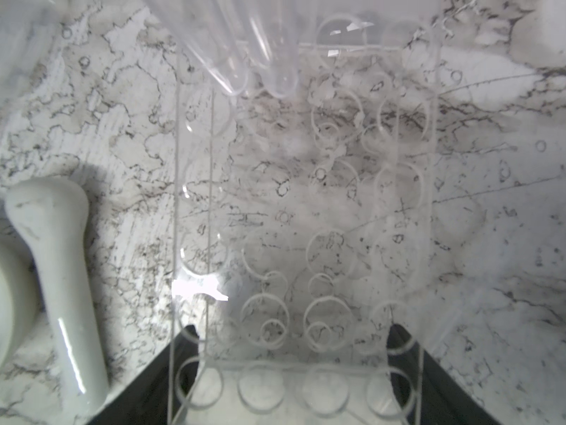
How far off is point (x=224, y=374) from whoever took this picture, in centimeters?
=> Roughly 11.7 centimeters
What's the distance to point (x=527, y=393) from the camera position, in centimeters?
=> Roughly 11.4 centimeters
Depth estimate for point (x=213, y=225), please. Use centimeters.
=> Roughly 11.8 centimeters
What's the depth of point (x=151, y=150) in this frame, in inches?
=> Roughly 4.7 inches
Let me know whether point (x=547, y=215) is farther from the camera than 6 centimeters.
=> Yep
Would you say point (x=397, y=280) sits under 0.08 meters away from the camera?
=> Nope
